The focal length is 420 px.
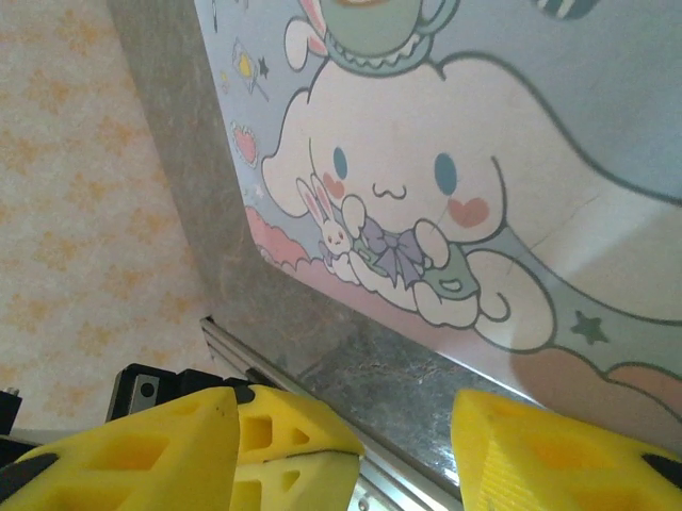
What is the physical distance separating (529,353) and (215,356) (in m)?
0.70

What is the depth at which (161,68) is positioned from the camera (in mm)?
438

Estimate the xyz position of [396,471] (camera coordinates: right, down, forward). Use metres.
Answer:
(0.039, 0.166, 0.314)

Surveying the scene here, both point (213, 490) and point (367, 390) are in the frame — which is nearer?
point (213, 490)

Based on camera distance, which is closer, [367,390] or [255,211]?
[255,211]

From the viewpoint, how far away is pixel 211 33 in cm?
13.9

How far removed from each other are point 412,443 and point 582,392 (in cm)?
23.1

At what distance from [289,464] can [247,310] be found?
37.5 cm

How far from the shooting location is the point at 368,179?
10.0 cm

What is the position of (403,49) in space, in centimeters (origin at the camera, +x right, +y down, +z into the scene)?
(1.1, -3.8, 7.8)

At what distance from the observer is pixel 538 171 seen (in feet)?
0.22

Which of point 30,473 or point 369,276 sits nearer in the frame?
point 30,473

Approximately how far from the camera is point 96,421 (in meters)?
0.65

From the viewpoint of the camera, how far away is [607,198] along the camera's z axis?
0.06 metres

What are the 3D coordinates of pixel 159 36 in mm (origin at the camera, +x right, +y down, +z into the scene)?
(-185, -214, 410)

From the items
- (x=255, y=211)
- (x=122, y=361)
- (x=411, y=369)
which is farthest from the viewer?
(x=122, y=361)

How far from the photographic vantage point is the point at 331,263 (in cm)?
12.9

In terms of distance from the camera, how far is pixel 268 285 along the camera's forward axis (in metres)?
0.40

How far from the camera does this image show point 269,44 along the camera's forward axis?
11.4 centimetres

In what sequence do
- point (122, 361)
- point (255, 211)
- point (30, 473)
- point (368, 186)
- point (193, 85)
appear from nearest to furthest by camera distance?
point (30, 473), point (368, 186), point (255, 211), point (193, 85), point (122, 361)

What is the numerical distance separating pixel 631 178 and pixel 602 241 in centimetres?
1.0
